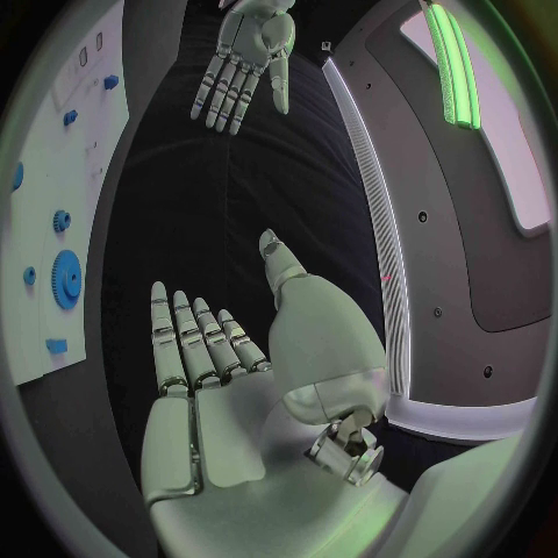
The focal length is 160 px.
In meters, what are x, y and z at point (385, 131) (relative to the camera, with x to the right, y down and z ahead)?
(1.121, -1.200, 1.081)

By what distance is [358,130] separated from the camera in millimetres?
1266

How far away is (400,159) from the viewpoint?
3.308 ft

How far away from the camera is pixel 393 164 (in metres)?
1.066

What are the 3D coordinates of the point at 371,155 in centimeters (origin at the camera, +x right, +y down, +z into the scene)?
(95.5, -98.6, 119.2)

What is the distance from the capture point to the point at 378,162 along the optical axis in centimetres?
116.4

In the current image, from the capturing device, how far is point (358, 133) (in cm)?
126.6

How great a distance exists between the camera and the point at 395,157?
3.412ft

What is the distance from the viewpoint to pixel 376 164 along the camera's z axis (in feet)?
3.823

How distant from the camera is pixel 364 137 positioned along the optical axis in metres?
1.230

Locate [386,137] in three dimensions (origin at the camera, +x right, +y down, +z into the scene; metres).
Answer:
(1.115, -1.135, 1.081)

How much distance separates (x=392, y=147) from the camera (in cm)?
105.1
